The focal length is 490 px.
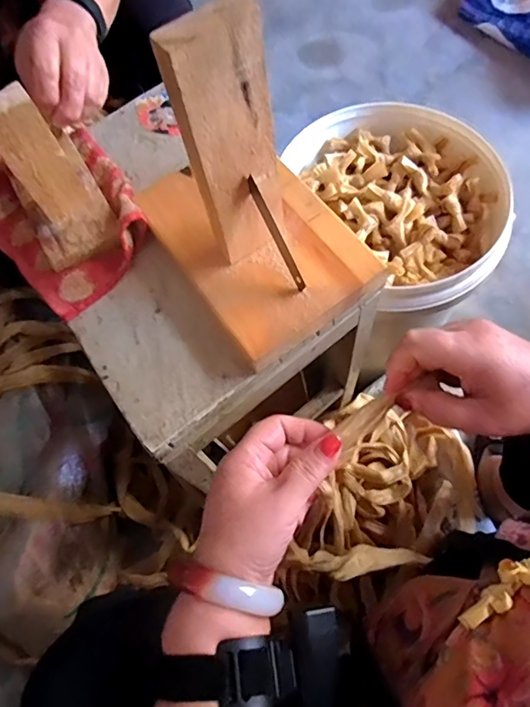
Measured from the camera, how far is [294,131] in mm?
1162

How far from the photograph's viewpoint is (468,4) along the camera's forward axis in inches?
48.44

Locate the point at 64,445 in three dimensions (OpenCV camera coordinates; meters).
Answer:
(-0.273, 0.126, 0.691)

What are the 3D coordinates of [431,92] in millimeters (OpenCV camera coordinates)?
(427, -669, 1237)

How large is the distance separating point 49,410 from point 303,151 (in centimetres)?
51.2

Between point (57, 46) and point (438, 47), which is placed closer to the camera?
point (57, 46)

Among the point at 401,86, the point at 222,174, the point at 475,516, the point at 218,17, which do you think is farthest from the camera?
the point at 401,86

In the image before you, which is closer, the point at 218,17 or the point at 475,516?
the point at 218,17

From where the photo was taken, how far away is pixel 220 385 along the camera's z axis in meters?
0.412

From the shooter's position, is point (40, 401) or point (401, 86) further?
point (401, 86)

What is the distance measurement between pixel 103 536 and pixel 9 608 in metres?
0.139

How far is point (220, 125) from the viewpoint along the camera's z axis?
0.305m

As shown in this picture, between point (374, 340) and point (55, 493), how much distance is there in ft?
1.643

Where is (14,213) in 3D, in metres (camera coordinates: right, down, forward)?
(-0.253, -0.142, 0.512)

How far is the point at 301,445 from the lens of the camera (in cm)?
34.8

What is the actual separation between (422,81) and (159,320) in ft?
3.784

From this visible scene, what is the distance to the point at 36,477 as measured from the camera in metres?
0.667

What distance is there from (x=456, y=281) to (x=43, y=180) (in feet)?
1.430

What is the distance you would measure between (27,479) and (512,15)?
1.439 m

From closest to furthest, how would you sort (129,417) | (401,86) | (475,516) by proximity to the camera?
1. (129,417)
2. (475,516)
3. (401,86)

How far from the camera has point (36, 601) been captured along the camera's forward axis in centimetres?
64.6

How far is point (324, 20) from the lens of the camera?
1.370 metres

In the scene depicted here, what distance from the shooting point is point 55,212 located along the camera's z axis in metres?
0.469
